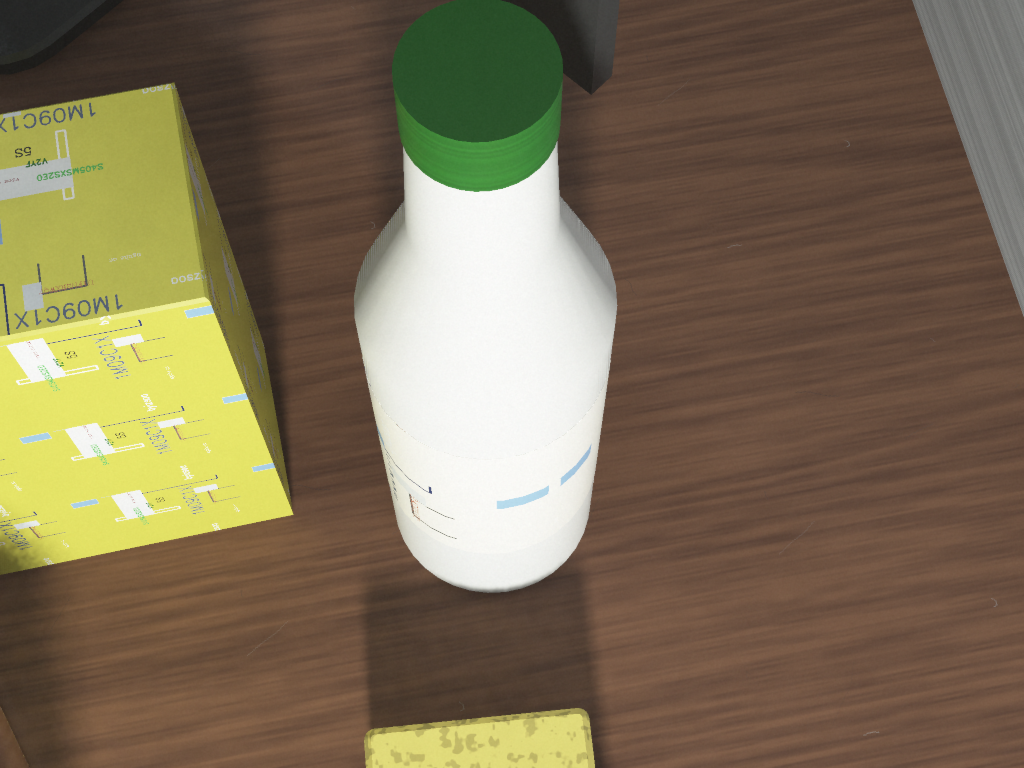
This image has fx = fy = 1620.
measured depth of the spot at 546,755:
44.2 cm.
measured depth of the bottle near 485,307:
33.2 cm.
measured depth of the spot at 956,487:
49.8 cm.
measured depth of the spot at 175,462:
43.7 cm.
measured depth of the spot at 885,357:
51.5 cm.
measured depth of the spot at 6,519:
44.8 cm.
